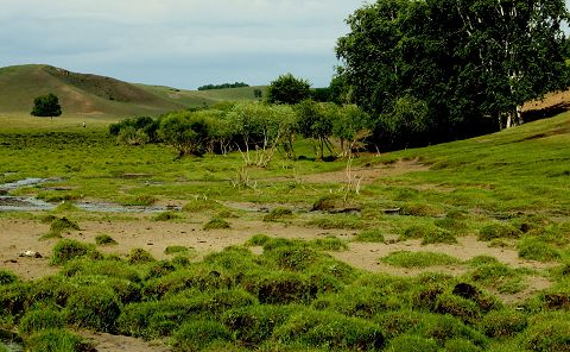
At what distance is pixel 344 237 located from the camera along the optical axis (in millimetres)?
37555

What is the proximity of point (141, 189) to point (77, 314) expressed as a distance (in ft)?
166

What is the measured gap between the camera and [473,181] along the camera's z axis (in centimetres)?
6692

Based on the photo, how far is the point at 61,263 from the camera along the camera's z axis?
28176mm

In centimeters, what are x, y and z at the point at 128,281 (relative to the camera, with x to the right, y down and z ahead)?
(-529, 356, 2394)

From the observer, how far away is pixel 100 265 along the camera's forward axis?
25.3 meters

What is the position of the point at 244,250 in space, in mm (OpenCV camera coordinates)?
(-1759, 3173, 30375)

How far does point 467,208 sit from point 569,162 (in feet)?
71.3

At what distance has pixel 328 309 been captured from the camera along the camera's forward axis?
20.1 meters

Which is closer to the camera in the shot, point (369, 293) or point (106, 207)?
point (369, 293)

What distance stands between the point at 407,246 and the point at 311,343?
15.6 meters

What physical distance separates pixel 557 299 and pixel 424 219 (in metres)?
24.5

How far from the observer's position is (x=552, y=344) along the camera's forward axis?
16725 millimetres

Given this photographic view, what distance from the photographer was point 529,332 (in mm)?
17622

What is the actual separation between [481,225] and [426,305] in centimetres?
2128

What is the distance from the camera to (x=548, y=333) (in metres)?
17.1

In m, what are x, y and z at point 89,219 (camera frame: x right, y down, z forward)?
(-12.66, 2.81, 45.67)

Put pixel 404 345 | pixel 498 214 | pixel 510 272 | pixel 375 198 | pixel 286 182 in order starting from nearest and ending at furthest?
pixel 404 345, pixel 510 272, pixel 498 214, pixel 375 198, pixel 286 182

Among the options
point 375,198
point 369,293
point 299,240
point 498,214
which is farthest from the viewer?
point 375,198

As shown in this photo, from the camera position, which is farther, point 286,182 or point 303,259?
point 286,182

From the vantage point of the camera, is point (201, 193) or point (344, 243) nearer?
point (344, 243)

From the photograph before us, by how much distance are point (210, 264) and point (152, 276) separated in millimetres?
2720

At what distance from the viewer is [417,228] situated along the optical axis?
118 ft
